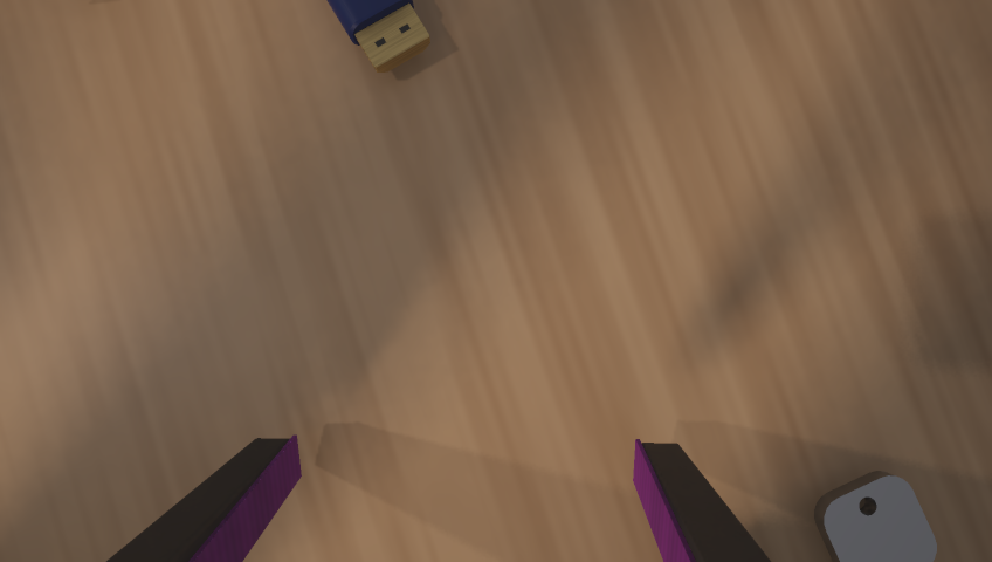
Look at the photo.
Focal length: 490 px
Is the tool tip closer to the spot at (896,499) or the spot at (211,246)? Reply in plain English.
It's the spot at (211,246) that's closer.
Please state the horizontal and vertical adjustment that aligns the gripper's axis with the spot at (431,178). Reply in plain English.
0.01m to the left and 0.05m up.
